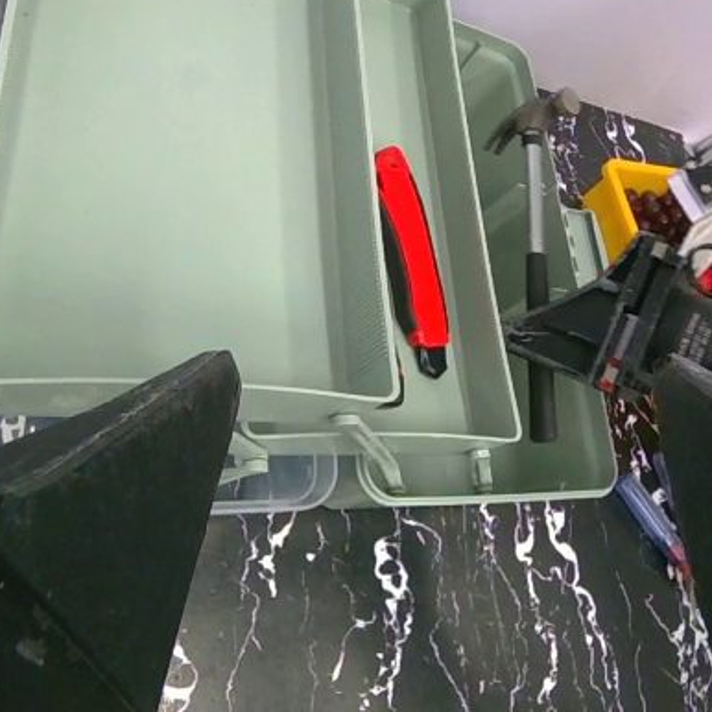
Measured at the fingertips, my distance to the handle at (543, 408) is 14.2 inches.
